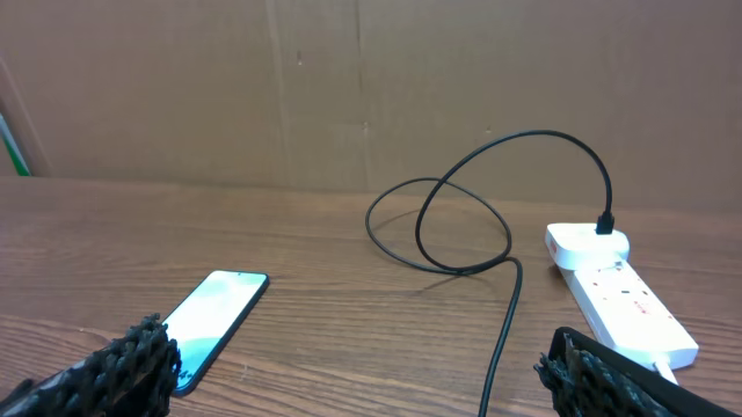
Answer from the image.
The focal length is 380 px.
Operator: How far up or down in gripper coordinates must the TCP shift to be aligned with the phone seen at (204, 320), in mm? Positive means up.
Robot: -183
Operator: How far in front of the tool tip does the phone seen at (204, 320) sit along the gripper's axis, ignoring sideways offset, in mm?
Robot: 215
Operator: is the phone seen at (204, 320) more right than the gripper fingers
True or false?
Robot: false
